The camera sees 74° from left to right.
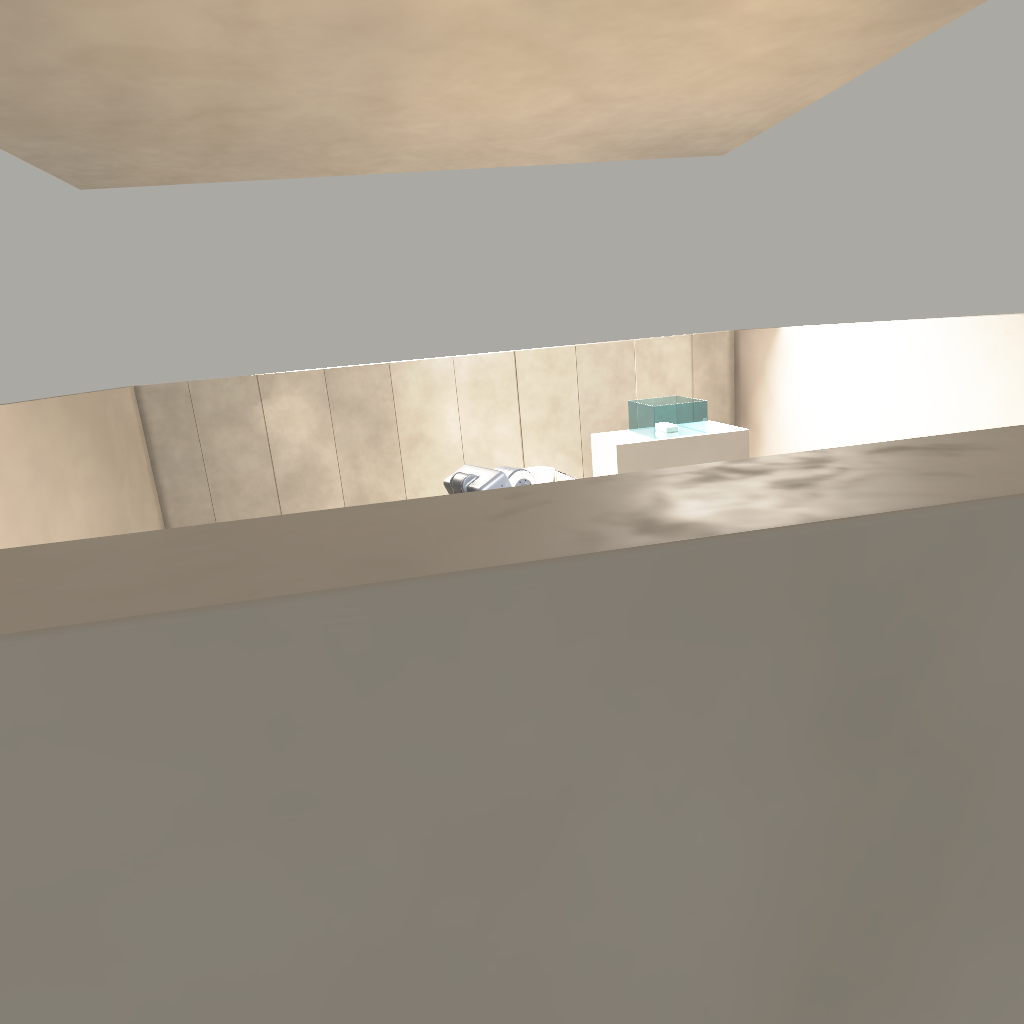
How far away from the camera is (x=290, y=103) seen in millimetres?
2185

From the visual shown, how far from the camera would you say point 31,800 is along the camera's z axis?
17.3cm

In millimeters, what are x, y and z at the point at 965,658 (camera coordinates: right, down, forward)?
(142, 46, 213)

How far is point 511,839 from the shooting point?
20.0 cm

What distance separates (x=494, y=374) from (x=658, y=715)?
3166 millimetres

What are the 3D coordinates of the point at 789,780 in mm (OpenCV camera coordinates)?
(87, 84, 212)

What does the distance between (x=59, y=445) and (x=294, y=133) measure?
1386mm

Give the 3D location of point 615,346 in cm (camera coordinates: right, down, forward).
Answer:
(51.0, -81.5, 334.6)

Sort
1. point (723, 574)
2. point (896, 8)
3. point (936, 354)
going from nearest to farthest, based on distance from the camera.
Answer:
point (723, 574) → point (896, 8) → point (936, 354)

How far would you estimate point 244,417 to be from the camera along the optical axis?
3132 millimetres

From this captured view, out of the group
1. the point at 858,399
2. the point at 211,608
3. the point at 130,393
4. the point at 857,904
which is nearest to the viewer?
the point at 211,608

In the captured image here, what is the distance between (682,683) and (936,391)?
243.0 cm

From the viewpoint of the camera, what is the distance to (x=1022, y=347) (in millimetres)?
1872

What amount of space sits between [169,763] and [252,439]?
3.211 metres

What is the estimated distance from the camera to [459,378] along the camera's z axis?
3.255 meters

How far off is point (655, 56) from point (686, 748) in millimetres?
2401

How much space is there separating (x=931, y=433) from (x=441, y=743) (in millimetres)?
2499

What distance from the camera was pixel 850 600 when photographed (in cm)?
20.1

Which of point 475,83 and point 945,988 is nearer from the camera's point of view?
point 945,988

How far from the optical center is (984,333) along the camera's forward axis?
1987mm

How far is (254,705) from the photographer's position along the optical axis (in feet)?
0.582

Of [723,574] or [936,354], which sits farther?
[936,354]

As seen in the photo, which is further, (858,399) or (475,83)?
(858,399)
